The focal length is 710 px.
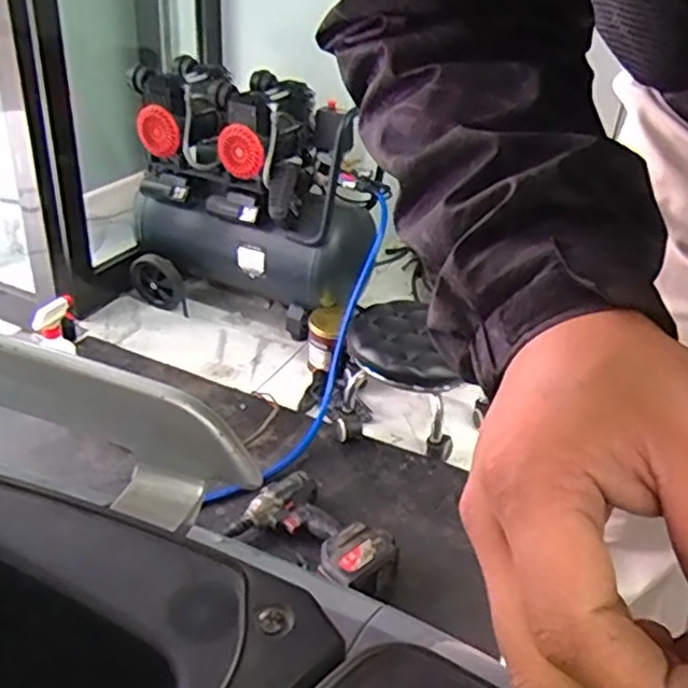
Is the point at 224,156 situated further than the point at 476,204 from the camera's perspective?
Yes

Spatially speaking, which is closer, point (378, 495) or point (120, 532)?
point (120, 532)

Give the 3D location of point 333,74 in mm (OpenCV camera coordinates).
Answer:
(-30, -761, 1968)

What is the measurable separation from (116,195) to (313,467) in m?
1.261

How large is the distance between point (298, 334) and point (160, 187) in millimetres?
453

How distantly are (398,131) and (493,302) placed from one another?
0.375 ft

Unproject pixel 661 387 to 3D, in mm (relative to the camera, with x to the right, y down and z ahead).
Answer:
(93, 13, 204)

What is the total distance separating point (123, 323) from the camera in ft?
5.402

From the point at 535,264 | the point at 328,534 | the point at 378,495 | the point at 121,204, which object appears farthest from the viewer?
the point at 121,204

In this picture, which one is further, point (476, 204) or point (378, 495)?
point (378, 495)

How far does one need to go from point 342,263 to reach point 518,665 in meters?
1.431

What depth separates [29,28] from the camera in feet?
4.457

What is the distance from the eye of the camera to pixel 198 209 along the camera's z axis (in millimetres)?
1568

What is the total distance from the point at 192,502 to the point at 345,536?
2.644 feet

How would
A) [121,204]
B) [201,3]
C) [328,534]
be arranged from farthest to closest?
[121,204], [201,3], [328,534]

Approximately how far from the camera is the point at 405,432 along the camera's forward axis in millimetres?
1433

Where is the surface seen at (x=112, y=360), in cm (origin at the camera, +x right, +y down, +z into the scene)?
(-48.4, 3.3, 150.1)

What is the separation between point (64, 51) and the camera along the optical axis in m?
1.493

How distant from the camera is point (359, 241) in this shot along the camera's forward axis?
5.426 feet

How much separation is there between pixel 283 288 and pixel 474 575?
74.8 centimetres

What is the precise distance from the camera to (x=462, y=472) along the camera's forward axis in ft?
4.384

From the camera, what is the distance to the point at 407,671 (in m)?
0.241

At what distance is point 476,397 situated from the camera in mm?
1464
